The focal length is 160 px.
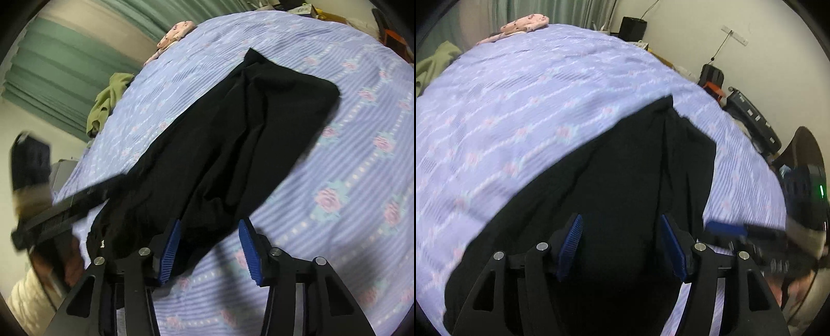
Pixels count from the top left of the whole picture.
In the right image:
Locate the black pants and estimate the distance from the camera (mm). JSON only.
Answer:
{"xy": [628, 186], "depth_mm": 188}

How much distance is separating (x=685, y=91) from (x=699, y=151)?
0.786 feet

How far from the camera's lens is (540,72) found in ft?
0.848

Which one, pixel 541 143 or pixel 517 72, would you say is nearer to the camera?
pixel 541 143

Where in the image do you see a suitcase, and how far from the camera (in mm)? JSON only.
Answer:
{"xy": [752, 118], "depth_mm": 954}

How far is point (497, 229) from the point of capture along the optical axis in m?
0.126

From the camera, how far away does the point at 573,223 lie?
10.0cm

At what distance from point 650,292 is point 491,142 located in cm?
27.6

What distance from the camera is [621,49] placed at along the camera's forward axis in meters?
0.437

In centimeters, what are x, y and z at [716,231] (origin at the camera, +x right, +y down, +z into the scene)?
(9.7, 5.6, 13.3)

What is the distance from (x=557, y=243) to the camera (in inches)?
3.06

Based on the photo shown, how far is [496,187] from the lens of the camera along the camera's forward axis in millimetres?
146

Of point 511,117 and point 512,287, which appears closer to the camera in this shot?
point 512,287

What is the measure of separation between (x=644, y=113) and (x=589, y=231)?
0.674 ft

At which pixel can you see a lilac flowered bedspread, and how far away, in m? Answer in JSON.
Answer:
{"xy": [524, 109], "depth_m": 0.206}

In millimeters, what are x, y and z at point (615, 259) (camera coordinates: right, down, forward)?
(-6, 85, 146)

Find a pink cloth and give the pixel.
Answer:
(524, 24)

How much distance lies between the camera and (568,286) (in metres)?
0.121

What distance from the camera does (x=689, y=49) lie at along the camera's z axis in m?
1.344

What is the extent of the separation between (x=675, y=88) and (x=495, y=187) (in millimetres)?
450

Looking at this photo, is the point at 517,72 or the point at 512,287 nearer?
the point at 512,287
